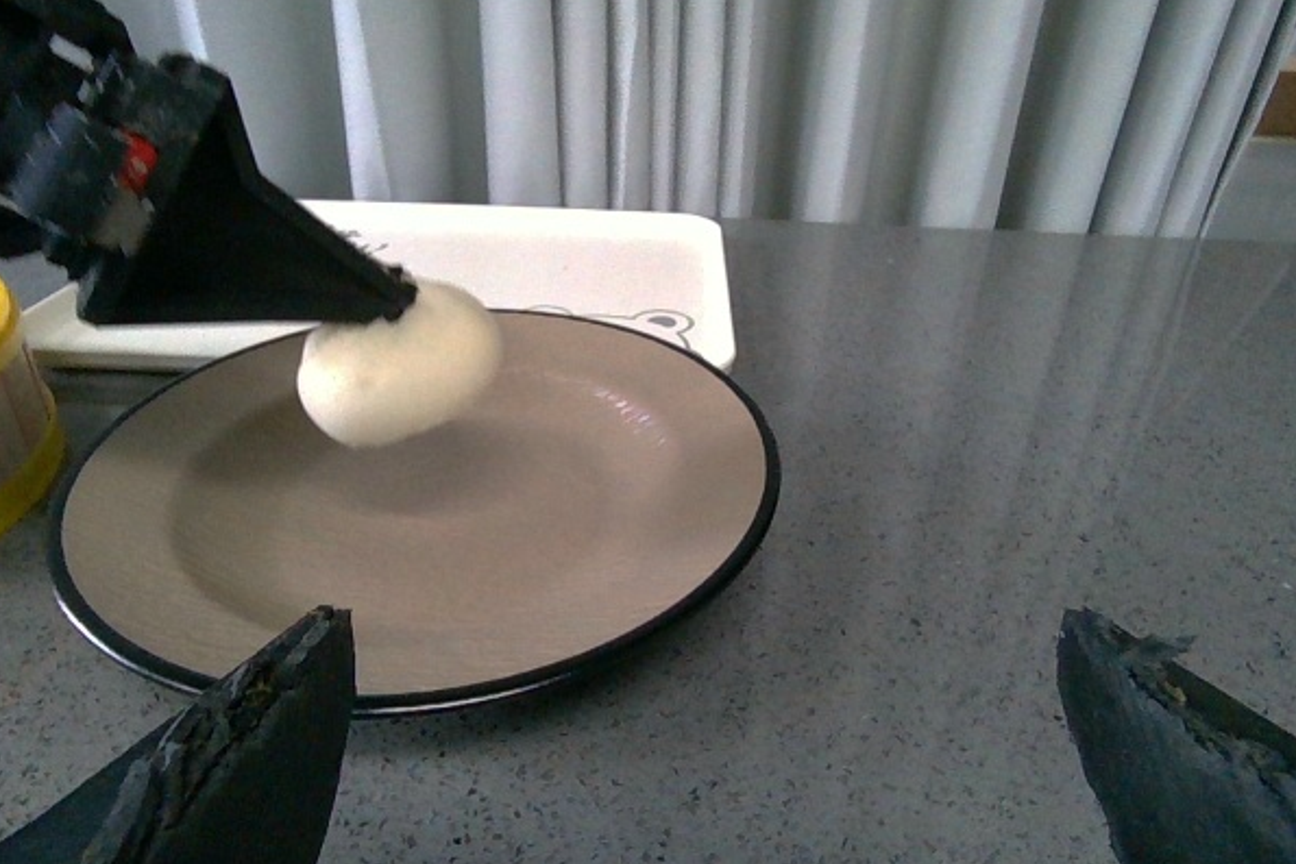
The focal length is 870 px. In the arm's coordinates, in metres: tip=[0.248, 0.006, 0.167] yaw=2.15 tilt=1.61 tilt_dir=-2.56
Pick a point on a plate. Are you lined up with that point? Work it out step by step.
Plate: at (571, 540)
Where the gripper would land, going straight down: below the image
Error right in the image ≈ -0.025 m
Error up in the image ≈ 0.162 m
Image right, in the arm's axes = (cos(yaw), sin(yaw)) = (cos(2.15), sin(2.15)) = (-0.547, 0.837)
Image up, in the arm's axes = (-sin(yaw), cos(yaw)) = (-0.837, -0.547)
Move = error right × image right + error up × image up = -0.025 × (-0.547, 0.837) + 0.162 × (-0.837, -0.547) = (-0.122, -0.110) m
New position = tip + move = (0.248, 0.006) + (-0.122, -0.110) = (0.126, -0.104) m
Distance to move = √((-0.122)² + (-0.110)²) = 0.164 m
Lined up (within 0.02 m)? 0.164 ≥ 0.02, so no
